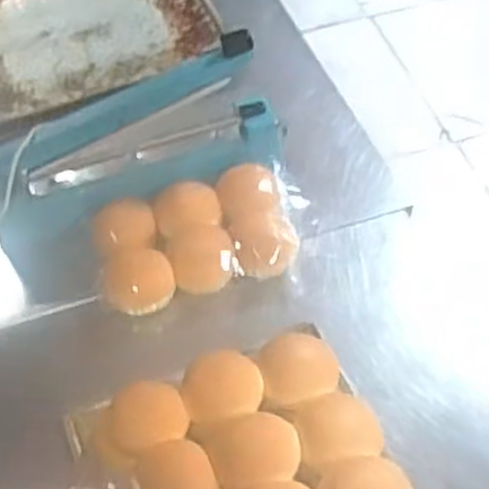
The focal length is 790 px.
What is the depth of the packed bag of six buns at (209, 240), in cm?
104.1
